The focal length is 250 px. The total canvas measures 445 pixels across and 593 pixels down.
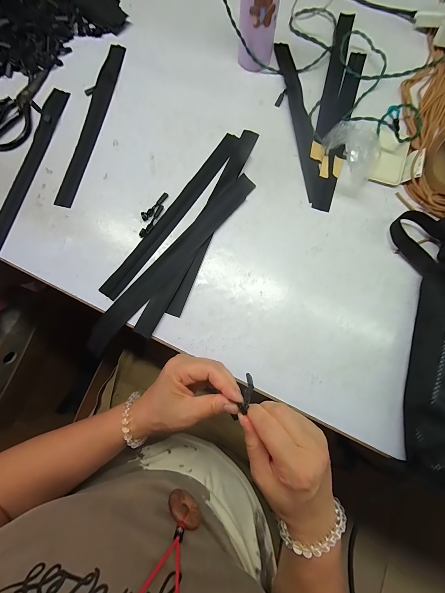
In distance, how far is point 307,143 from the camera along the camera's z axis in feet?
1.45

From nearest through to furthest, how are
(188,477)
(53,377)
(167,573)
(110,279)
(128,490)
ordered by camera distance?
(167,573) → (128,490) → (188,477) → (110,279) → (53,377)

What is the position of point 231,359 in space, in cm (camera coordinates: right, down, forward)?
(1.3, 9.4, 37.1)

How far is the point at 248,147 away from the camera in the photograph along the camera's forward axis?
1.456ft

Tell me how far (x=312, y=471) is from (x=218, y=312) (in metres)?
0.23

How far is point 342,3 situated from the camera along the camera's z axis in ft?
1.64

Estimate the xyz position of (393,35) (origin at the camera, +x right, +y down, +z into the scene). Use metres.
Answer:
(0.335, -0.513, 0.492)

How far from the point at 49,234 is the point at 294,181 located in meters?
0.42

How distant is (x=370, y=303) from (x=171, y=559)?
382 millimetres

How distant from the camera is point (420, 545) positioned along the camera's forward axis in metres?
0.99

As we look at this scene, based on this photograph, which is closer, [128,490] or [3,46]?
[128,490]

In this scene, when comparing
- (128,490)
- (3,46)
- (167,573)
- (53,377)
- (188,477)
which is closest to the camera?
(167,573)

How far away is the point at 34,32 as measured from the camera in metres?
0.48

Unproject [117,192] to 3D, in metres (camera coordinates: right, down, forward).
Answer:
(-0.178, -0.176, 0.425)

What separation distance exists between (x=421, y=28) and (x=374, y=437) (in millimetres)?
761

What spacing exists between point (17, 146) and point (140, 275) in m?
0.34

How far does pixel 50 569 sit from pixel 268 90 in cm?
67.3

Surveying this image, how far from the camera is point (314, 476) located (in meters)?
0.20

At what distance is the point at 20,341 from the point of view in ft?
2.36

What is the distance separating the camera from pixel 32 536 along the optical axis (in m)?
0.18

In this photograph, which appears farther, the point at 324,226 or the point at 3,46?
the point at 3,46

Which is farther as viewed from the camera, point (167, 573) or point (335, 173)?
point (335, 173)

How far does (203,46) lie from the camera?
19.73 inches
